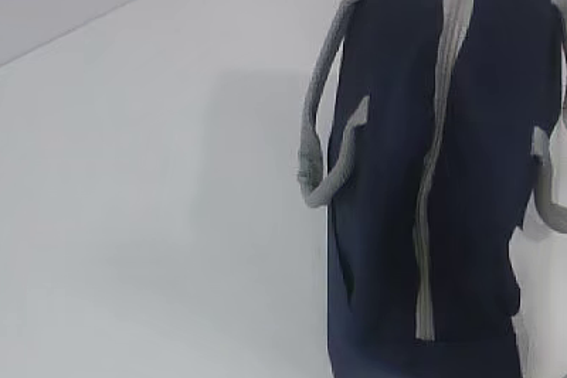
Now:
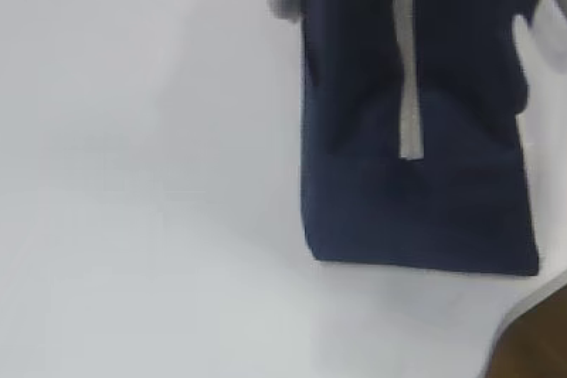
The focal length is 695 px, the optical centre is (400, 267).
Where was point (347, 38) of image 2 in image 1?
[375, 269]
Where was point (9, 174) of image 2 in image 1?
[65, 297]
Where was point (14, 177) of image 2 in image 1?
[70, 300]
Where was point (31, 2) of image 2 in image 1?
[53, 93]
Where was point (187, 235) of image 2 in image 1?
[230, 362]
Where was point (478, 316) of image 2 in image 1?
out of view
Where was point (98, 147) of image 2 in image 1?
[140, 267]
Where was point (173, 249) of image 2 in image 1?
[219, 376]
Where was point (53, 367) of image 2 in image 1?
out of view
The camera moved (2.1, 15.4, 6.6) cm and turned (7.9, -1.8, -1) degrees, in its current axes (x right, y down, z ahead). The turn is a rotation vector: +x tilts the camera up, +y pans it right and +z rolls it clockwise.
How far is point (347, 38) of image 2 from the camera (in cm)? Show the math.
In image 1: (375, 269)
Lens distortion: small
Without the rotation = (375, 269) rotated by (-7.9, 1.8, 1) degrees = (396, 365)
Shift in y = 365 - 38 = 327 px
Pixels from centre = 365 - 267 = 98 px
Depth = (focal length × move down - pixels from centre × move ahead) / shift = (695 × 15.4 - 98 × 6.6) / 327 = (10703 - 646.8) / 327 = 10056.2 / 327 = 30.8 cm
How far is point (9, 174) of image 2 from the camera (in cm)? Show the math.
In image 1: (65, 297)
Lens distortion: small
Without the rotation = (65, 297) rotated by (-7.9, 1.8, 1) degrees = (85, 387)
Shift in y = 387 - 174 = 213 px
Pixels from centre = 387 - 267 = 120 px
Depth = (focal length × move down - pixels from centre × move ahead) / shift = (695 × 15.4 - 120 × 6.6) / 213 = (10703 - 792) / 213 = 9911 / 213 = 46.5 cm
